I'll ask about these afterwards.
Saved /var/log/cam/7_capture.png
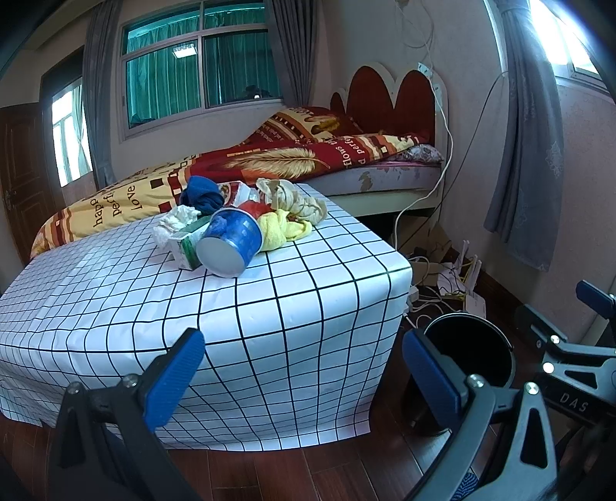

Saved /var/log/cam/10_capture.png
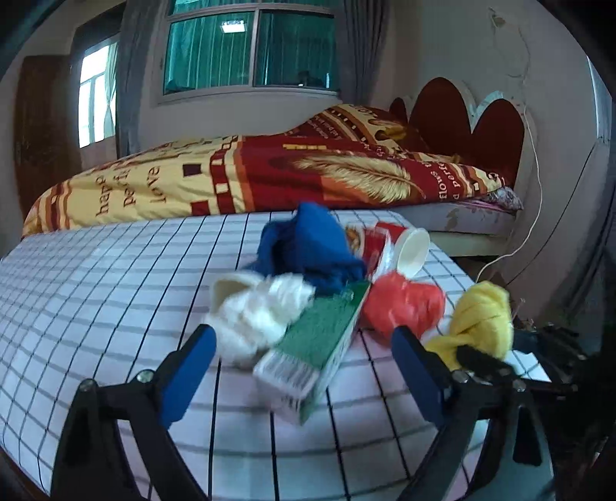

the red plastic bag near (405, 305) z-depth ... 19.1 cm
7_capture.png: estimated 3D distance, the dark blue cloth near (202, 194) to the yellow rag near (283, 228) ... 14.9 cm
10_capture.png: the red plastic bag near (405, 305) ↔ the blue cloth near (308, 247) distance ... 10.2 cm
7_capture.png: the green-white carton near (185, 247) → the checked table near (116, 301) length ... 14.3 cm
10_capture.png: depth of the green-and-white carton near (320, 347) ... 14.9 cm
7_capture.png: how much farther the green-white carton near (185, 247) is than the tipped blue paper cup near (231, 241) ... 4.5 cm
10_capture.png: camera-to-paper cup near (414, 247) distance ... 28.9 cm
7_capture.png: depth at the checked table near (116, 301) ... 27.1 cm
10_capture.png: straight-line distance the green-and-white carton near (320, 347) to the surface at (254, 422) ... 8.0 cm
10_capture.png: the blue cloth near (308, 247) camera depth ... 16.5 cm
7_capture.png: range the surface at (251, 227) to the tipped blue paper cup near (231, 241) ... 3.9 cm
